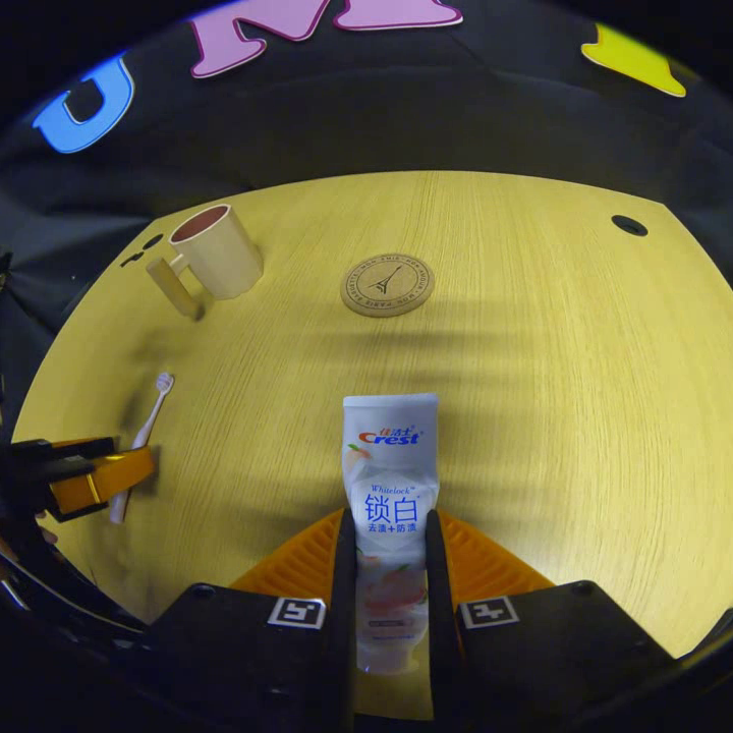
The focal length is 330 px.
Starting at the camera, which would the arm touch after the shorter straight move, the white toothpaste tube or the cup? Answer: the white toothpaste tube
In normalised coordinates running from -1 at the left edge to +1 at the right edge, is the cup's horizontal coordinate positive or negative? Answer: negative
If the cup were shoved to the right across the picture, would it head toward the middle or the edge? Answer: the middle
